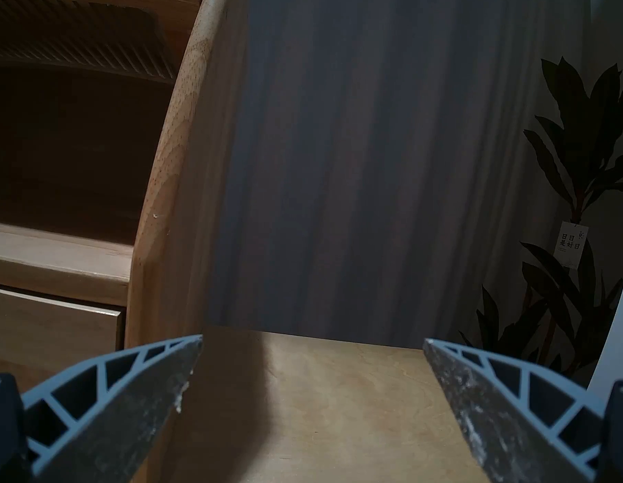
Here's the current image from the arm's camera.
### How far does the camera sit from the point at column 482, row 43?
~103.7 centimeters

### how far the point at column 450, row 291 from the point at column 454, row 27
~89.6 centimeters

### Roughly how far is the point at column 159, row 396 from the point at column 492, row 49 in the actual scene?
~135.6 centimeters

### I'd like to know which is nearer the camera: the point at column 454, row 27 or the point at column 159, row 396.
the point at column 159, row 396

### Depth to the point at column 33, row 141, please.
~42.8 centimeters

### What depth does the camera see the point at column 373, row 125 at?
~103.1 centimeters

